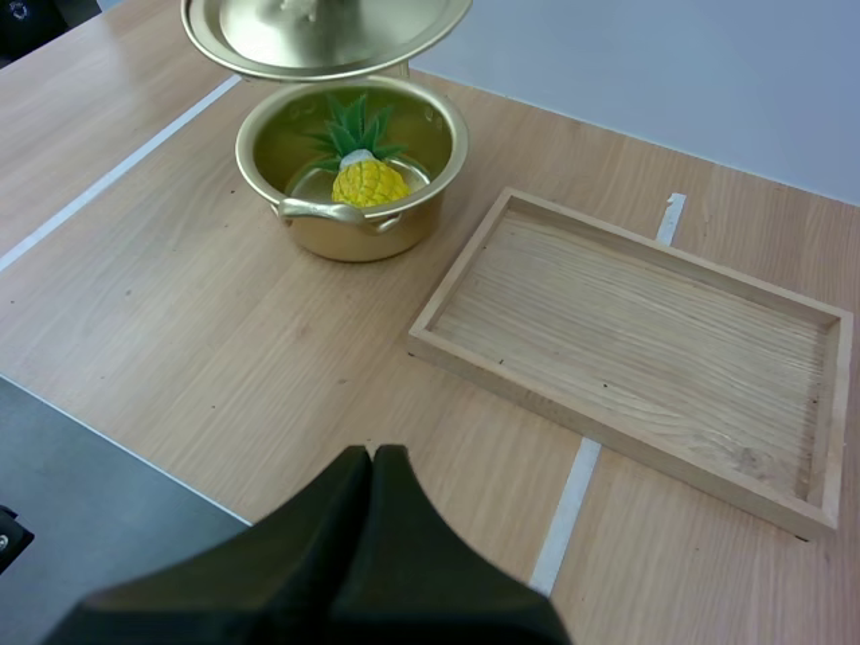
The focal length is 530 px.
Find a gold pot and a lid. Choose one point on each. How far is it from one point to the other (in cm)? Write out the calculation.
Gold pot: at (276, 155), depth: about 41.1 cm
Lid: at (303, 40), depth: about 29.7 cm
Offset in the image plane: about 5.7 cm
Depth offset = 41.1 - 29.7 = 11.4 cm
Straight-line distance = sqrt(offset in the image plane^2 + depth offset^2) = sqrt(5.7^2 + 11.4^2) = 12.7 cm
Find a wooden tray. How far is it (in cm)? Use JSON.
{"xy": [703, 370], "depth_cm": 34.7}
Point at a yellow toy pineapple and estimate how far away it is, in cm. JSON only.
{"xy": [368, 182], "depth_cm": 37.1}
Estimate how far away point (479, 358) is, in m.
0.332
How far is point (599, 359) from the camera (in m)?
0.350
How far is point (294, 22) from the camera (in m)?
0.304
